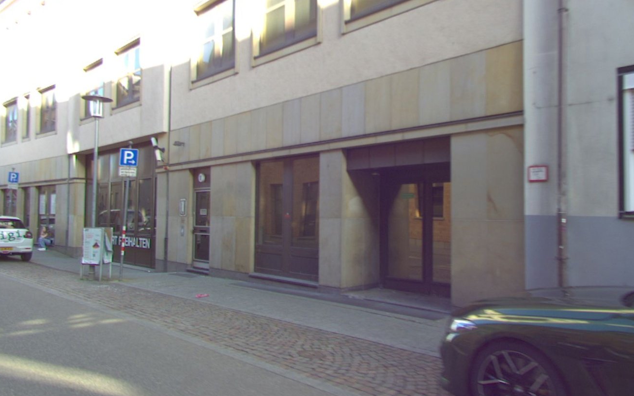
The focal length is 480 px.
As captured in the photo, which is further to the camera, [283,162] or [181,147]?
[181,147]

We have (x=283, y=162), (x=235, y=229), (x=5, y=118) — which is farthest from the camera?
(x=5, y=118)

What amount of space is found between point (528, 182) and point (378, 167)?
2856 millimetres

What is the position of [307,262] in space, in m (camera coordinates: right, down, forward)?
(-0.17, 1.26, 9.84)

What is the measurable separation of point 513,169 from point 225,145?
754 centimetres

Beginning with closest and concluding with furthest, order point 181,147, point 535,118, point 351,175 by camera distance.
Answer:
point 535,118, point 351,175, point 181,147

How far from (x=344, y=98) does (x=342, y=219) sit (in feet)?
7.20

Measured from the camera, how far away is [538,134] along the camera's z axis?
6156mm

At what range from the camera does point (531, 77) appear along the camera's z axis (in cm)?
624

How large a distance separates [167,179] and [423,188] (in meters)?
8.38

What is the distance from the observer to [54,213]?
70.8 feet

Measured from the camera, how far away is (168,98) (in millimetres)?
14734

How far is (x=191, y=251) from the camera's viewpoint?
44.5ft

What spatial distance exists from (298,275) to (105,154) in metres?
12.4

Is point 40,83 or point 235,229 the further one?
point 40,83

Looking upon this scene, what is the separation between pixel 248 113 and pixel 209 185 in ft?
7.74

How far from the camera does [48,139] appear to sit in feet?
73.4

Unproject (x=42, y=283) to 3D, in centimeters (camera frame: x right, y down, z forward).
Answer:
(-634, 194, 1176)

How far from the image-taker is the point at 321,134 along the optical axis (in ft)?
31.0

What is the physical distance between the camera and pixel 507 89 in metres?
6.51

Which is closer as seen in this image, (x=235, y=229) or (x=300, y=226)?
(x=300, y=226)

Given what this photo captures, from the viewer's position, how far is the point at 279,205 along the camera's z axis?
11163 mm

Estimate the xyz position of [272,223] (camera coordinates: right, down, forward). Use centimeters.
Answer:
(-103, 57, 1145)
